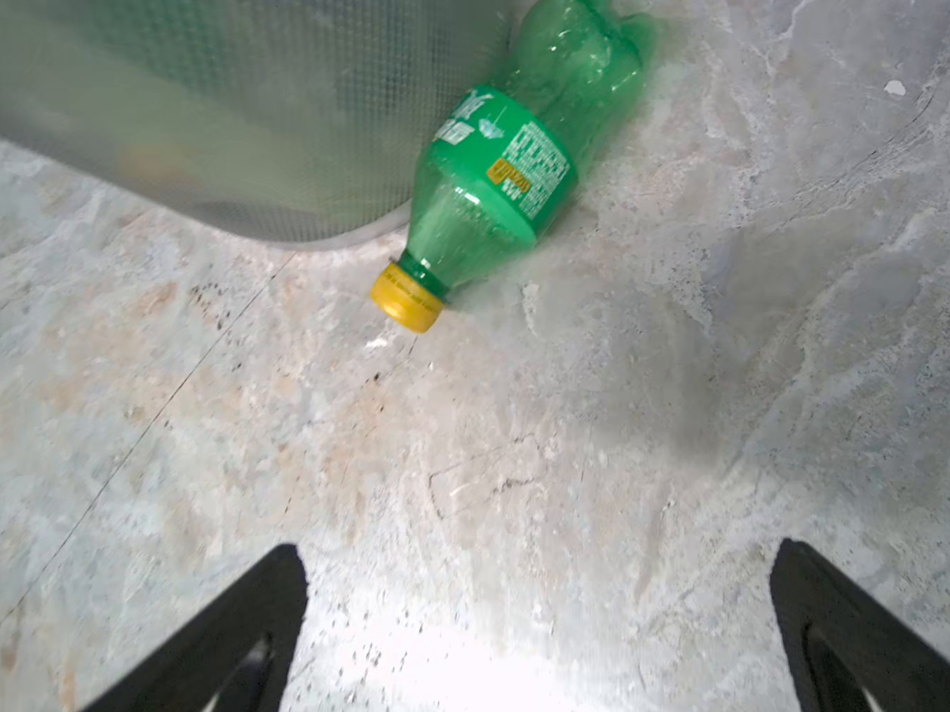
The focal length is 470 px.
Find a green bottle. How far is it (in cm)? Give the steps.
Pixel: (511, 150)
Edge pixels: (392, 316), (614, 11)
Span in pixels = sqrt((614 - 392)**2 + (316 - 11)**2) = 377 px
True span ~ 15.9 cm
Depth = focal length * true span / span in pixels = 470 * 15.9 / 377 = 19.8 cm
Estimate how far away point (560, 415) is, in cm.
21.5
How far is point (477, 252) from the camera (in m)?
0.20
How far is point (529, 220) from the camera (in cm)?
19.2
